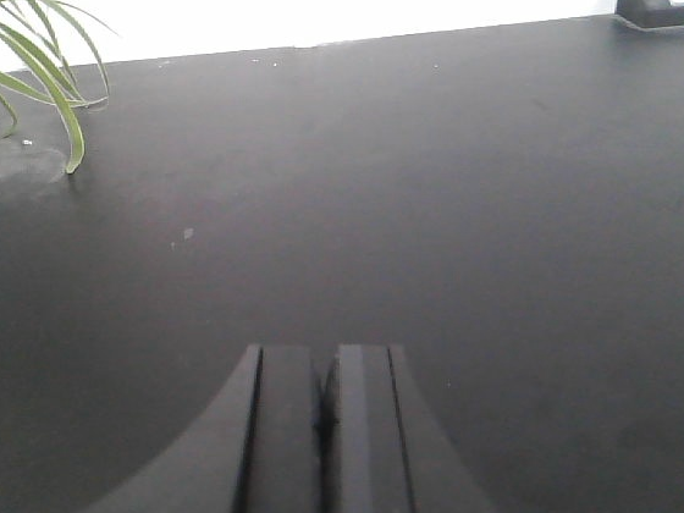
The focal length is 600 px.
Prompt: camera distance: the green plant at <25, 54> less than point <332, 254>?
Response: no

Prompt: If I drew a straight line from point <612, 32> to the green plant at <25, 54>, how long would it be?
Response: Looks like 0.668m.

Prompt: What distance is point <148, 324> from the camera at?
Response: 0.358m from the camera.

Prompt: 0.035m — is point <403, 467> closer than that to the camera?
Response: no

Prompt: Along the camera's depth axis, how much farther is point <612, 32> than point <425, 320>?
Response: Just about 0.413m.

